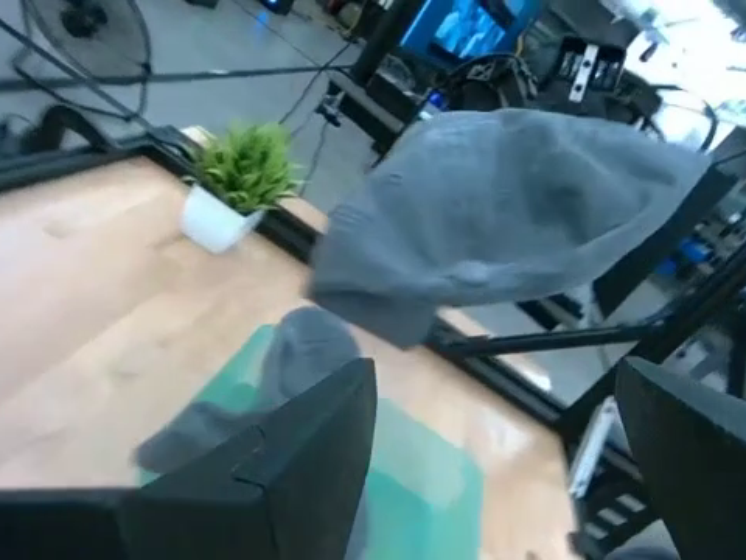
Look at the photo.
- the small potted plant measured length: 16.3 cm
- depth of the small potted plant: 54.1 cm
